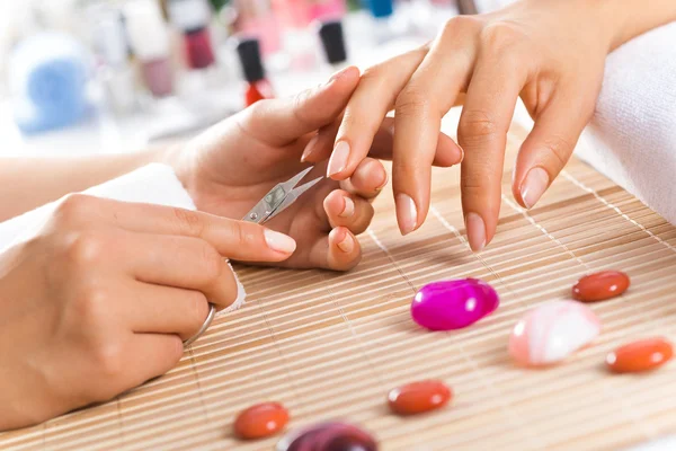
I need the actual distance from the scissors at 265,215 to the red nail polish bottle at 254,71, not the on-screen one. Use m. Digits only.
0.322

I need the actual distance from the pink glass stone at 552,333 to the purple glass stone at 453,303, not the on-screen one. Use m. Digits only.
0.050

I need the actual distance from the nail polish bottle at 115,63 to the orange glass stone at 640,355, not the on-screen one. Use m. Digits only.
0.721

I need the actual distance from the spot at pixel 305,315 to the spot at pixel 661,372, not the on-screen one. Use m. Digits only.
0.165

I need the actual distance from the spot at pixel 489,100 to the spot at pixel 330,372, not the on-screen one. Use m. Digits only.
0.155

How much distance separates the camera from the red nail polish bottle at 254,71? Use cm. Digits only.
94.8

